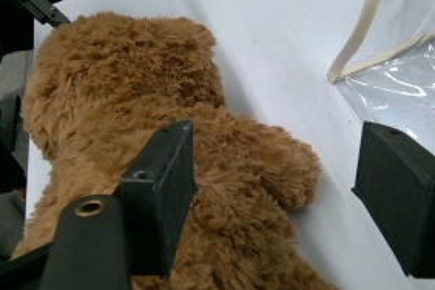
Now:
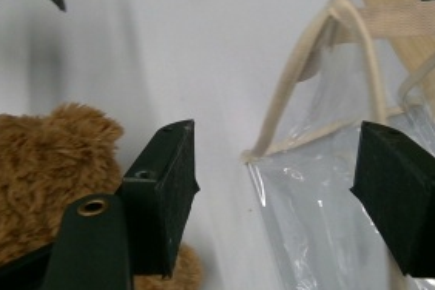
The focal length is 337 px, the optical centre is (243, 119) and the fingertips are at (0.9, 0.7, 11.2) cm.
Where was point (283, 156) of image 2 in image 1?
[368, 72]
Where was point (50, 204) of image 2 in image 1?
[167, 70]
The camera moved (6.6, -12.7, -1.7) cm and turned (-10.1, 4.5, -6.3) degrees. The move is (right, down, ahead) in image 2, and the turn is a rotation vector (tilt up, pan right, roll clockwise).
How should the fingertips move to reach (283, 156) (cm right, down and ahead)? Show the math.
Match in image 1: (368, 72)
Lens distortion: small
With the camera's turn undone = (368, 72) rotated by (10.1, -4.5, 6.3) degrees = (350, 24)
Shift in y = 24 - 156 = -132 px
Pixels from centre = 24 - 119 = -95 px
Depth = (focal length * move down - pixels from centre * move ahead) / shift = (337 * (-12.7) - (-95) * (-1.7)) / (-132) = (-4279.9 - 161.5) / (-132) = -4441.4 / (-132) = 33.6 cm
Right of the camera = (x - centre x) * depth / focal length = (283 - 243) * 33.6 / 337 = 4.0 cm
Down from the camera = (y - centre y) * depth / focal length = (156 - 119) * 33.6 / 337 = 3.7 cm
From the fingertips = (right, down, depth) - fingertips = (4.0, 3.7, 33.6) - (0.9, 0.7, 11.2) = (3.1, 3.0, 22.4) cm
Would closing now pinch that exact spot? no
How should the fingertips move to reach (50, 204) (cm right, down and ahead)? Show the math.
Match in image 1: (167, 70)
Lens distortion: small
With the camera's turn undone = (167, 70) rotated by (10.1, -4.5, 6.3) degrees = (144, -5)
Shift in y = -5 - 204 = -209 px
Pixels from centre = -5 - 119 = -124 px
Depth = (focal length * move down - pixels from centre * move ahead) / shift = (337 * (-12.7) - (-124) * (-1.7)) / (-209) = (-4279.9 - 210.8) / (-209) = -4490.7 / (-209) = 21.5 cm
Right of the camera ~ -12.5 cm
Down from the camera ~ 5.4 cm
From the fingertips = (right, down, depth) - fingertips = (-12.5, 5.4, 21.5) - (0.9, 0.7, 11.2) = (-13.4, 4.7, 10.3) cm
Would closing now pinch that exact spot? no
